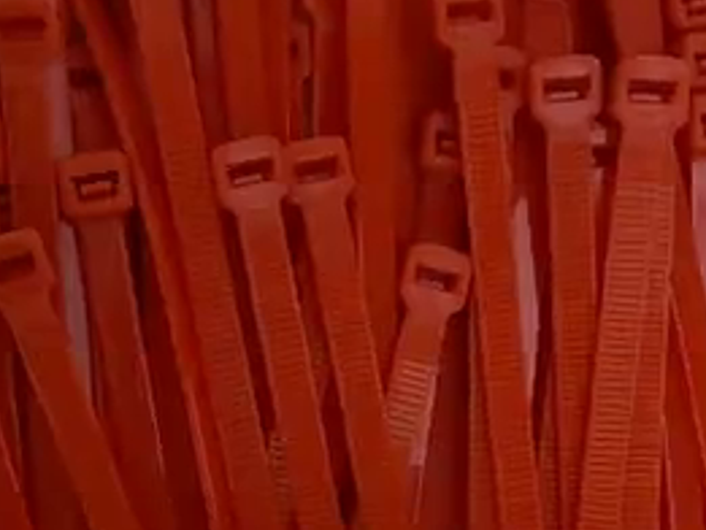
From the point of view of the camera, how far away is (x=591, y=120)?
0.498 ft

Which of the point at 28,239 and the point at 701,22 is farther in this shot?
the point at 701,22

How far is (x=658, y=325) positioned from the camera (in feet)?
0.504

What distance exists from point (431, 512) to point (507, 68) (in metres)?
0.062

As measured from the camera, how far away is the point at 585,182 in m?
0.151

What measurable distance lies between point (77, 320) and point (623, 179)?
3.00 inches

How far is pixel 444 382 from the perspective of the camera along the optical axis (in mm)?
150

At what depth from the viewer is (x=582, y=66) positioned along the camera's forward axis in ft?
0.490

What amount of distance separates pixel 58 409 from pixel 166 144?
1.44 inches

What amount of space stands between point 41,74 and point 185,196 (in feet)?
0.076

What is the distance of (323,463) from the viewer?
0.462ft

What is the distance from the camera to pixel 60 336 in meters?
0.131

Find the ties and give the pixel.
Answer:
[244,355]

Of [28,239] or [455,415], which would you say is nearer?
[28,239]

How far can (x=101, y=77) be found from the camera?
138 mm

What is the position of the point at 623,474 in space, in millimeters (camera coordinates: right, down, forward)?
(38, 30, 153)

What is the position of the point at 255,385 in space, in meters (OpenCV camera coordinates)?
(-0.013, 0.016, 0.141)

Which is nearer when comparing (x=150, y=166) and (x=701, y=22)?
(x=150, y=166)
